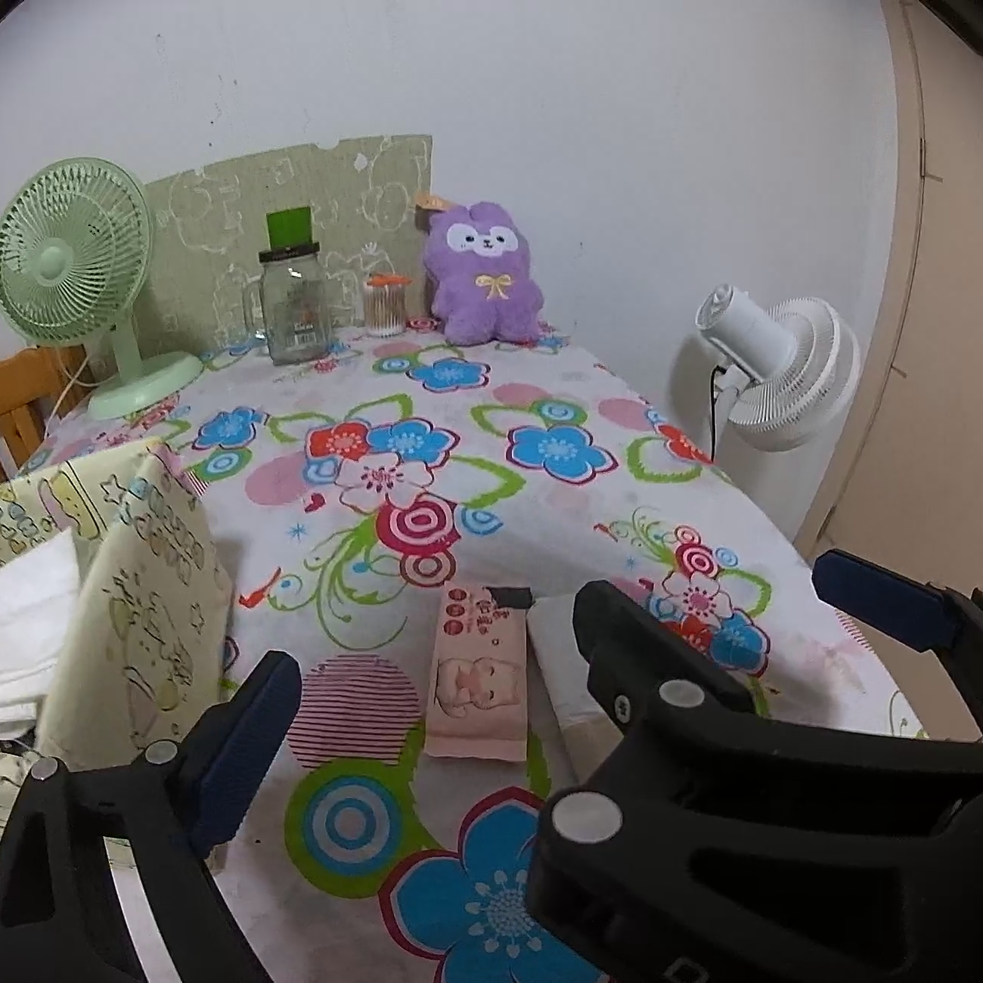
[request] If paint floods the photo upward from the bottom, does the purple plush stay clear of it longer than the pink tissue pack?
[reply] yes
[request] With +z pointing forward from the camera, does the purple plush have the lesser z coordinate compared with the pink tissue pack?
[reply] no
[request] If pixel size alone were used to judge real size, would that method underestimate or overestimate the purple plush relative to the pink tissue pack?
[reply] underestimate
